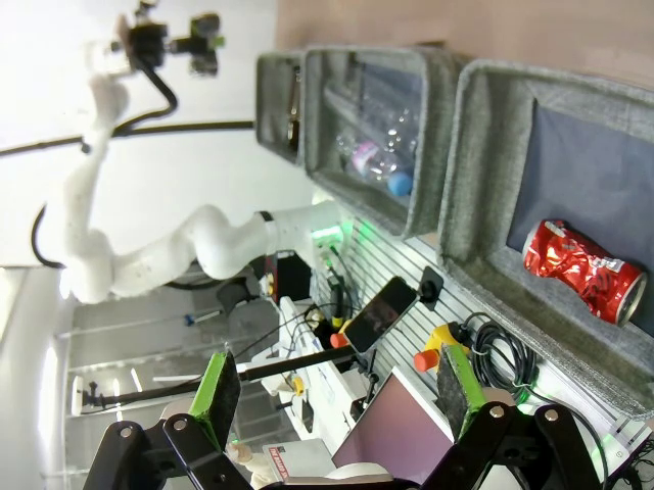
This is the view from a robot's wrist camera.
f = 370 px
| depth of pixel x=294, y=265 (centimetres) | 226 |
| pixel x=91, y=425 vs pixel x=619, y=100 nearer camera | pixel x=619, y=100 |
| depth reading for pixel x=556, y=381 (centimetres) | 46 |
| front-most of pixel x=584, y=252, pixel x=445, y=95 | pixel x=584, y=252 |
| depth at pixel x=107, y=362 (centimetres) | 311 |
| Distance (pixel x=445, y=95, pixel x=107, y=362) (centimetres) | 379 |
